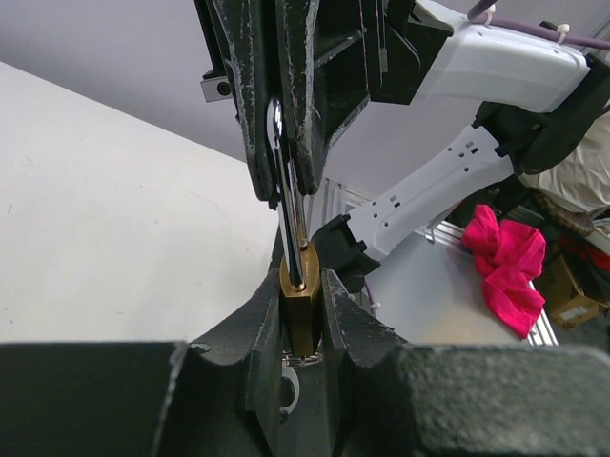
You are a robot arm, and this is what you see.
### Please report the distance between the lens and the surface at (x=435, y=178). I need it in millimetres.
The surface at (x=435, y=178) is at a depth of 434 mm.

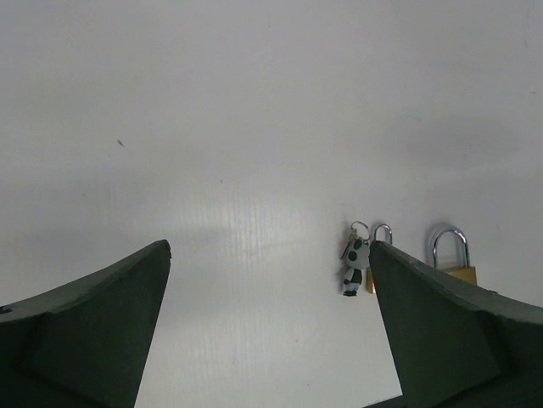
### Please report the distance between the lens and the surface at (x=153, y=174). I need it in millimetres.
The surface at (x=153, y=174) is at a depth of 279 mm.

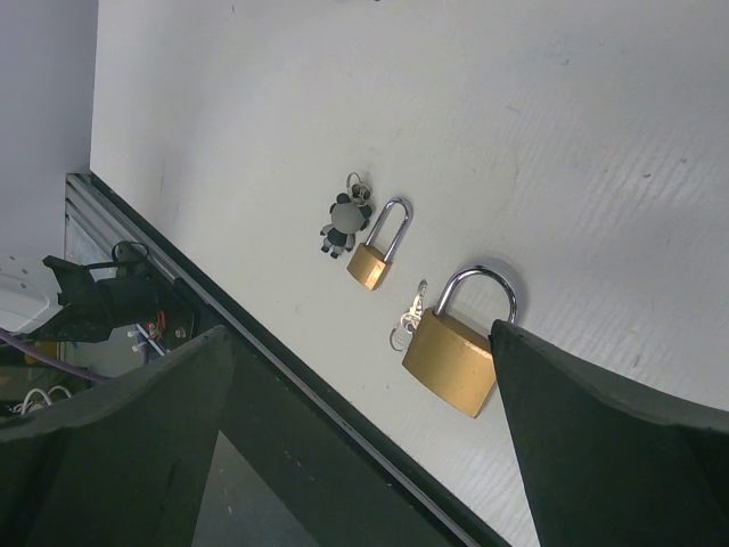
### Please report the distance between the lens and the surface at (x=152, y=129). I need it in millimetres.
The surface at (x=152, y=129) is at a depth of 536 mm.

